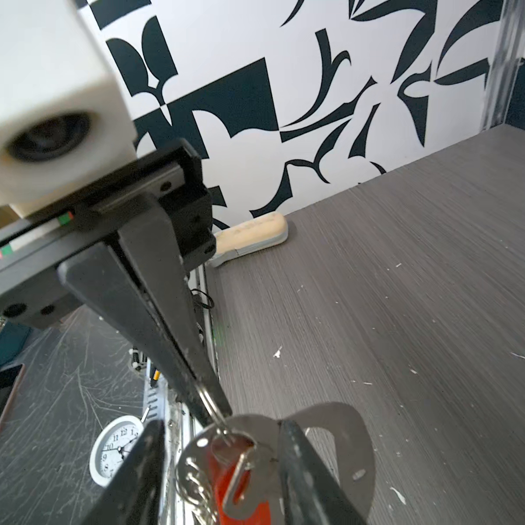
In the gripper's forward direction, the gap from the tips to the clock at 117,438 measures 0.202 m.
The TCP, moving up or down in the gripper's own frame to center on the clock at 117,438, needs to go 0.296 m down.
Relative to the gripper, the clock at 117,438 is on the left.
